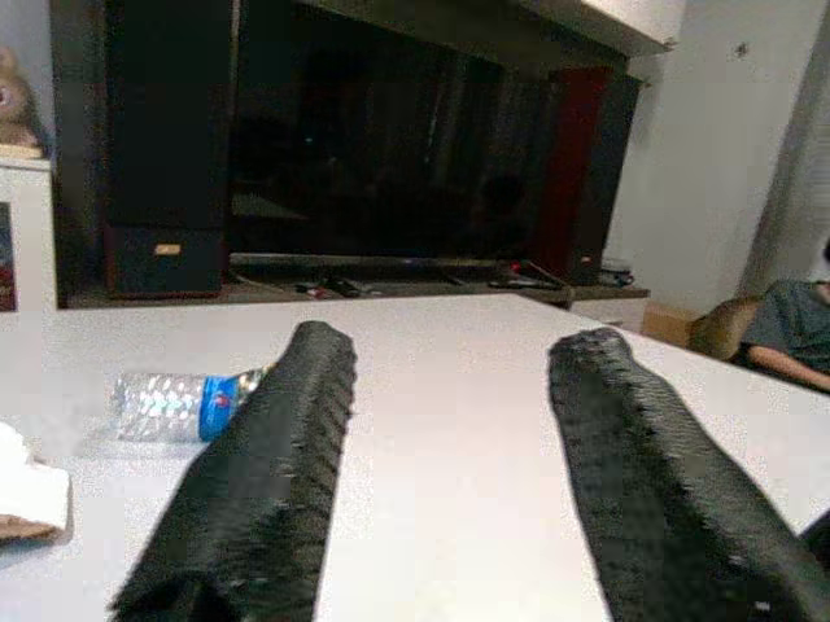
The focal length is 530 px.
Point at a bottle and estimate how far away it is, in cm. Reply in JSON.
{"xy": [182, 401], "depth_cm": 38.6}
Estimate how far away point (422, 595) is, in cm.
27.5
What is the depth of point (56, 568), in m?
0.264
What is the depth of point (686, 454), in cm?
6.3
